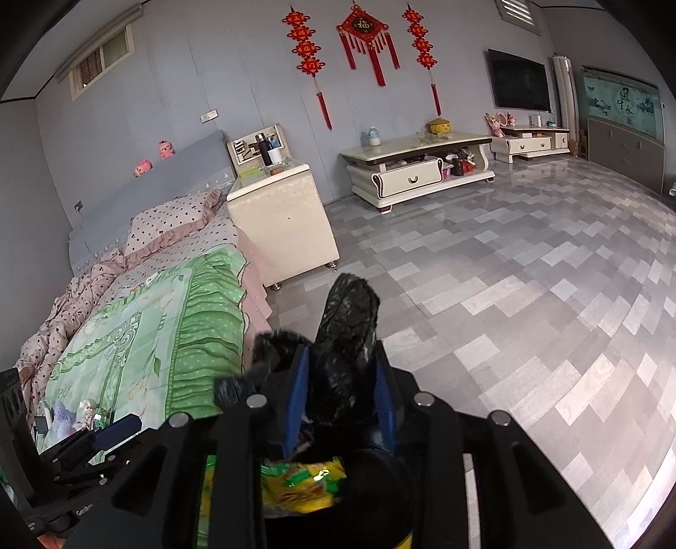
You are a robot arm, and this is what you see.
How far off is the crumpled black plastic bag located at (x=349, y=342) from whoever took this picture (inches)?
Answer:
5 in
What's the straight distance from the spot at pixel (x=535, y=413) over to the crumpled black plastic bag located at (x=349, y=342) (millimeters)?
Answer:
826 mm
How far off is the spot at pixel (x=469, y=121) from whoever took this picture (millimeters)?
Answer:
2283 mm
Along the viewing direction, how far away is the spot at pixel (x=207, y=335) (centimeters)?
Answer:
47 cm
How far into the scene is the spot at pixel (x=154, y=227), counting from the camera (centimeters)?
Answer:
144 cm
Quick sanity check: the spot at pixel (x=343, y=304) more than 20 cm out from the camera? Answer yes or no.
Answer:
no
